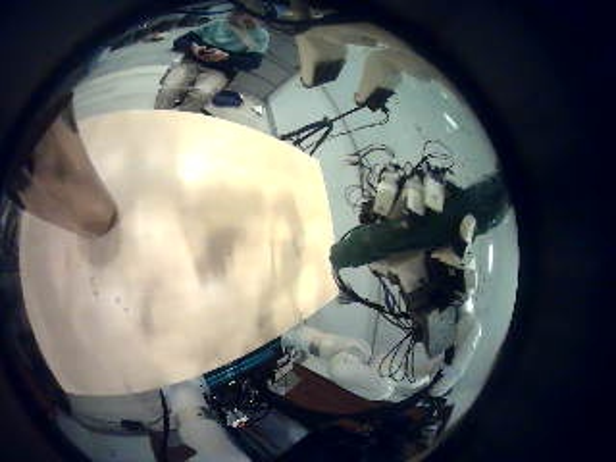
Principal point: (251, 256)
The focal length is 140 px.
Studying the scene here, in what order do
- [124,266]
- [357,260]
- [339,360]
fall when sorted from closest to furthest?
1. [357,260]
2. [124,266]
3. [339,360]

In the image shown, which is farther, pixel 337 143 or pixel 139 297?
pixel 337 143

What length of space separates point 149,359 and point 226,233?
0.364 m

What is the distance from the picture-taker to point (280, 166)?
1.637ft

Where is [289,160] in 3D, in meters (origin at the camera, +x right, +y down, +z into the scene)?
(0.152, -0.411, 0.537)

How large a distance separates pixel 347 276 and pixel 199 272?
117.1 cm

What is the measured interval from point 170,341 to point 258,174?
54.0 cm

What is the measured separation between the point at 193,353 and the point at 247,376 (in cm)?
27.6

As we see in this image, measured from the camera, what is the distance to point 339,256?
0.542 feet

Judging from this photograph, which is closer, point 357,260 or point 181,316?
point 357,260

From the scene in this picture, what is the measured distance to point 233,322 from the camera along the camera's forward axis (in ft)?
1.204

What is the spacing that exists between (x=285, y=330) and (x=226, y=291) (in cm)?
28.2

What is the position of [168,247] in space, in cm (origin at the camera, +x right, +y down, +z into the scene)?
(-18.7, -2.0, 28.5)

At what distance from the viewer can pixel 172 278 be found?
287 mm

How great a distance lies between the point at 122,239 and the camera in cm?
22.8

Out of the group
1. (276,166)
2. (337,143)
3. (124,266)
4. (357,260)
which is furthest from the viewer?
(337,143)

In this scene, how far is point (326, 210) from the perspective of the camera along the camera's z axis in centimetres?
68.3

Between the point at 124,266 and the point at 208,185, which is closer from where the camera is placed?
the point at 124,266

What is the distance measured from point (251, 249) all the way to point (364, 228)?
0.306 meters

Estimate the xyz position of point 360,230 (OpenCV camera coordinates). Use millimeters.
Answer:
(118, -29, 135)

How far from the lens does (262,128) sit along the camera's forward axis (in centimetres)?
137.5

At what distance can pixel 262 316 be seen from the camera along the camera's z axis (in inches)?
16.61

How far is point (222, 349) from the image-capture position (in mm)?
343
